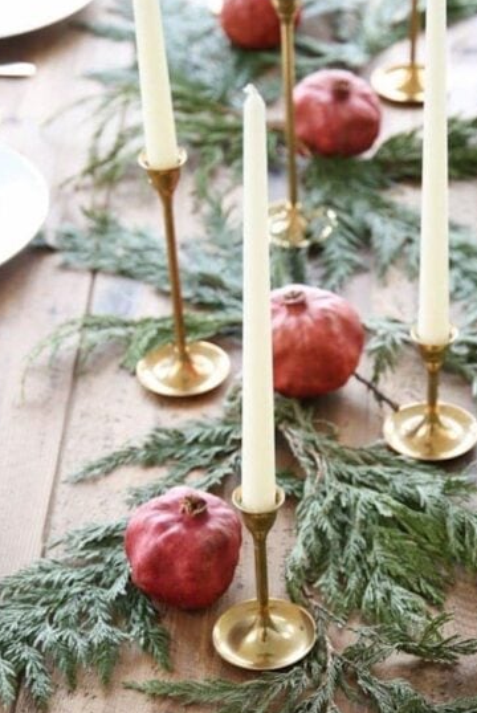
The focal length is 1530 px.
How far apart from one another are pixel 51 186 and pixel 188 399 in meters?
0.39

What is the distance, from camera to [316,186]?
1615mm

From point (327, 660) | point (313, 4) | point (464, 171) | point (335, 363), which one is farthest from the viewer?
point (313, 4)

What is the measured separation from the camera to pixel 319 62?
181 cm

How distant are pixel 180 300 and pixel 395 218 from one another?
0.31m

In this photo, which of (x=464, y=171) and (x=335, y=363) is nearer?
(x=335, y=363)

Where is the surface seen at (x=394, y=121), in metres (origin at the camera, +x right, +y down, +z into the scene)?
(0.18, -0.26, 1.73)

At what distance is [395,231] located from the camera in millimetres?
1536

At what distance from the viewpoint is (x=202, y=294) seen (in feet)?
4.82

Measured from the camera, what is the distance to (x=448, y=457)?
49.4 inches

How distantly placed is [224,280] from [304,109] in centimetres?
24

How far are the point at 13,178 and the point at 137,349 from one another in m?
0.28

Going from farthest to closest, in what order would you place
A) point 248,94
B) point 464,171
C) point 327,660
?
1. point 464,171
2. point 327,660
3. point 248,94

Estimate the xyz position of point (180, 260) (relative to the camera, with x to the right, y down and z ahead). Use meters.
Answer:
(-0.06, -0.09, 1.52)

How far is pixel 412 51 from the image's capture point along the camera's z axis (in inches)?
69.9

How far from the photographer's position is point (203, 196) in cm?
160

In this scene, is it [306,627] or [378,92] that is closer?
[306,627]

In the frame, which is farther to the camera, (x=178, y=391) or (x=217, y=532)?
(x=178, y=391)

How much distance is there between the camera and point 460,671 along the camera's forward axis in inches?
42.0

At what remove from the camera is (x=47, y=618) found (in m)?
1.12

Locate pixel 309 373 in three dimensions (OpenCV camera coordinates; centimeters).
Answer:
(6, 1, 129)

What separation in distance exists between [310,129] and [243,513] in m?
0.71

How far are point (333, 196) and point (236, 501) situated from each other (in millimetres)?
654
